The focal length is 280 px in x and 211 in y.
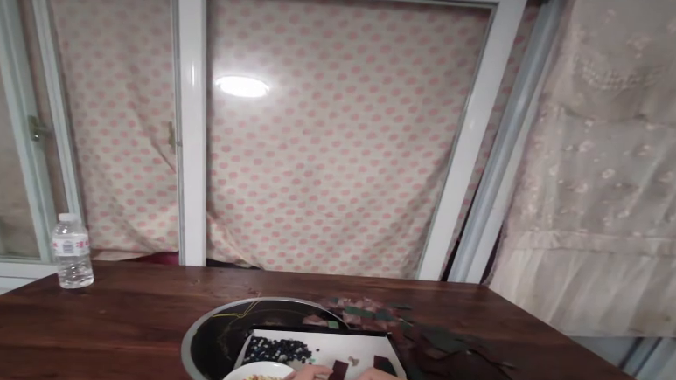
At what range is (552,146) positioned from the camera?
0.80 m

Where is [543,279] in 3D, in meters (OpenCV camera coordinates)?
(0.610, 0.363, 0.868)

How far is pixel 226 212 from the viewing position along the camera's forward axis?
79.9 cm

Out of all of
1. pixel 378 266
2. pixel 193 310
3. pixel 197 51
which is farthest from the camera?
pixel 378 266

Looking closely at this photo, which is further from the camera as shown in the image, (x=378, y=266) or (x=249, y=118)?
(x=378, y=266)

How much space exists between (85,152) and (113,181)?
15.6 cm

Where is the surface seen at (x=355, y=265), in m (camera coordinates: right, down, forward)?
(0.059, 0.337, 0.898)

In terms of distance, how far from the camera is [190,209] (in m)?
0.73

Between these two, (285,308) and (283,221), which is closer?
(285,308)

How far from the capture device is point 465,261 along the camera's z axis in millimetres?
893

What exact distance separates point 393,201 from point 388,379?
0.67 meters

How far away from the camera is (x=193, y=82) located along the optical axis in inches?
27.76

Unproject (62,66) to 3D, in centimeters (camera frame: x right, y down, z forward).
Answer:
(-72.3, -42.6, 72.2)

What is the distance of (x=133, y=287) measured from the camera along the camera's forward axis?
1.818 feet

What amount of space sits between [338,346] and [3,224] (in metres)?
1.16

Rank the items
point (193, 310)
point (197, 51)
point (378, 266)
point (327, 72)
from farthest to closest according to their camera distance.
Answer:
1. point (378, 266)
2. point (327, 72)
3. point (197, 51)
4. point (193, 310)

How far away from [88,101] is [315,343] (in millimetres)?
979

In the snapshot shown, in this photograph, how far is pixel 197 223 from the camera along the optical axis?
2.438ft

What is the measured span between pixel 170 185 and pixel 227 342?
601 millimetres

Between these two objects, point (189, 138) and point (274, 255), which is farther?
point (274, 255)

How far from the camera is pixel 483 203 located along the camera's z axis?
87.9 cm

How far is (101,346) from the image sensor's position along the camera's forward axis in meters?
0.34

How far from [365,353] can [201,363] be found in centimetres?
26.1
